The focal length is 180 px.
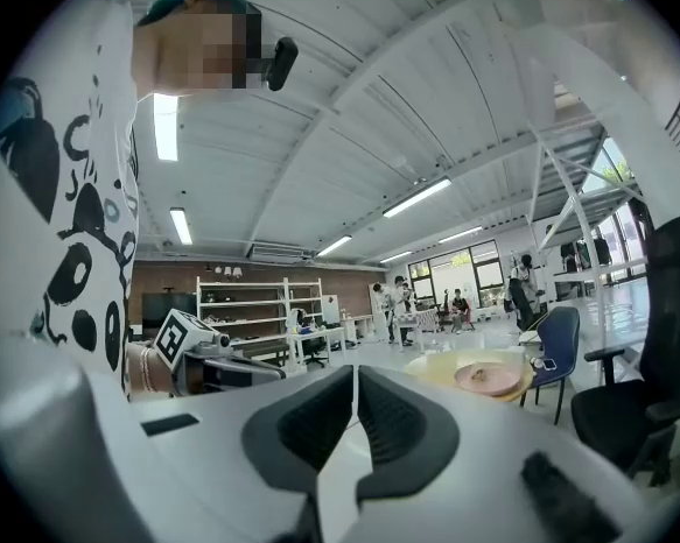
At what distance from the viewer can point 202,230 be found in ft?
10.77

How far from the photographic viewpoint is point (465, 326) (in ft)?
13.90

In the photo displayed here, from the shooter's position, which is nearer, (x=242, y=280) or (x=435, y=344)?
(x=435, y=344)

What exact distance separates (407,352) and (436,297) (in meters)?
2.45

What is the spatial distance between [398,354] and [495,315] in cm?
396.8

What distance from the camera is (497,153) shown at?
5.545 feet

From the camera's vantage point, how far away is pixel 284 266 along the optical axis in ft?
17.32

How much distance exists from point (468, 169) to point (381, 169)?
1341 millimetres

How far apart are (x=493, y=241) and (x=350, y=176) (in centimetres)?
505.4

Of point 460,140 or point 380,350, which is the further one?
point 380,350

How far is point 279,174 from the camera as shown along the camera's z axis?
2273 millimetres

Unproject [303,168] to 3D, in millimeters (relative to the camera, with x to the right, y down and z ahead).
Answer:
(-533, -1480, 2327)

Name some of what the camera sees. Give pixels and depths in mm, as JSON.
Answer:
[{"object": "plate", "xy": [488, 379], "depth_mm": 460}]

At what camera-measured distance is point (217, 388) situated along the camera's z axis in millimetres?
181

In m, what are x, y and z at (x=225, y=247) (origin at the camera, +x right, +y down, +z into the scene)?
(-2.958, -0.636, 4.160)

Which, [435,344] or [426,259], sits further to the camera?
[426,259]

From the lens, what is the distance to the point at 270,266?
505.1cm

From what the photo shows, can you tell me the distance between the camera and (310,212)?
135.45 inches
